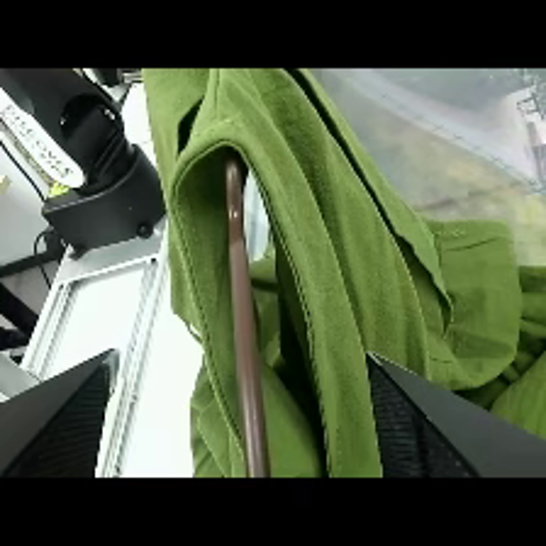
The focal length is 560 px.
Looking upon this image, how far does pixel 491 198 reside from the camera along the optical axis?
0.499 metres

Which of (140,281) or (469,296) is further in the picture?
(140,281)

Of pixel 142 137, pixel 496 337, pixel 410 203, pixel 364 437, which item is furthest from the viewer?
pixel 142 137

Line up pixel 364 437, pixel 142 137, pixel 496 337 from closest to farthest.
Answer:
pixel 364 437 → pixel 496 337 → pixel 142 137

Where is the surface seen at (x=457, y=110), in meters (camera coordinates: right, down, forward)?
(0.234, -0.204, 0.597)

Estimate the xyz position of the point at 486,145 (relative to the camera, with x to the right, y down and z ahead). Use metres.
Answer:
(0.242, -0.153, 0.545)

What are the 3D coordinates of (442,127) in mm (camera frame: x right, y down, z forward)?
(216, -184, 591)

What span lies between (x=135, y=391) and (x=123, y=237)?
0.249 metres

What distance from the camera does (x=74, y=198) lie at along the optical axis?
685mm

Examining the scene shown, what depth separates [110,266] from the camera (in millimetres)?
711

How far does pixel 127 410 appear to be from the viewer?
0.542 meters

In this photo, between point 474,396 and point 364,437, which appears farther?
point 474,396

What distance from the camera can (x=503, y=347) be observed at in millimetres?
375

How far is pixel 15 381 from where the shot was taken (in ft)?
1.644

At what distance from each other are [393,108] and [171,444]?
45.4 cm

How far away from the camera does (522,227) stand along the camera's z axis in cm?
46.3

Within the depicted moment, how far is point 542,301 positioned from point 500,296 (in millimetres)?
36

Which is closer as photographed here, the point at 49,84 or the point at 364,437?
the point at 364,437

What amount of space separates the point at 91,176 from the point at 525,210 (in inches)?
17.79

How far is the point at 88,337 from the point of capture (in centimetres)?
64.7

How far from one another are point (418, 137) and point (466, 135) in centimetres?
5.1

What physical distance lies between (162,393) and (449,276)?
28.5 cm

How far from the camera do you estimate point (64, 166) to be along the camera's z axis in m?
0.625
